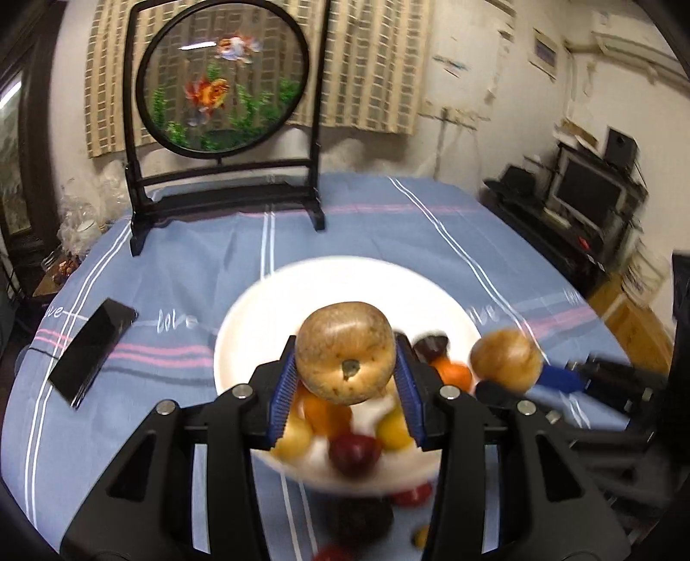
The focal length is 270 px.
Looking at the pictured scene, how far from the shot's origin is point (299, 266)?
12.03 inches

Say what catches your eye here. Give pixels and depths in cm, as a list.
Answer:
- brown speckled fruit (346,352): 9.4 cm

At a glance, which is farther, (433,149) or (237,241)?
(433,149)

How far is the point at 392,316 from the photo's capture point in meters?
0.296

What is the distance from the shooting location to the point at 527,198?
40.03 inches

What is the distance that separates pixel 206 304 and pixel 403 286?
23.7 centimetres

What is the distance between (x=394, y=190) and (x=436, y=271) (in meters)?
0.293

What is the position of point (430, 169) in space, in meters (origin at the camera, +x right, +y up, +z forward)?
(0.403, 0.492, 1.138)

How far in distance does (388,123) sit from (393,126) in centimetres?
2.5

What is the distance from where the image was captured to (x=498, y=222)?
54.5 cm

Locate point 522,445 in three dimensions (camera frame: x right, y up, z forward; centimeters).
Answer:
(4.8, -4.6, 4.7)

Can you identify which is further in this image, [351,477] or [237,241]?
[237,241]

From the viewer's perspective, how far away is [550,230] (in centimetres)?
87.1

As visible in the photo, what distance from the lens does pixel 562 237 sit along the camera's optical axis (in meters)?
0.779

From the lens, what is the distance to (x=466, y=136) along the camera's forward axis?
1087 millimetres

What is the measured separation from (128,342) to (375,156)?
1.118 meters

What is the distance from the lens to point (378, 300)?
1.019 feet

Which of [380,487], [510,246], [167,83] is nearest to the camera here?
[380,487]
